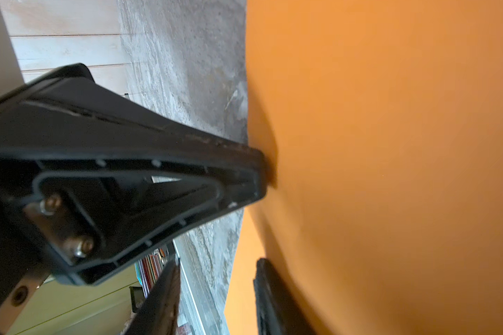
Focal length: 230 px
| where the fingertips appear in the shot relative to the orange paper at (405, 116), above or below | Below |
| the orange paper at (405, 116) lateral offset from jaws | Right 1.3 inches |
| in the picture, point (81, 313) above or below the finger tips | Below |
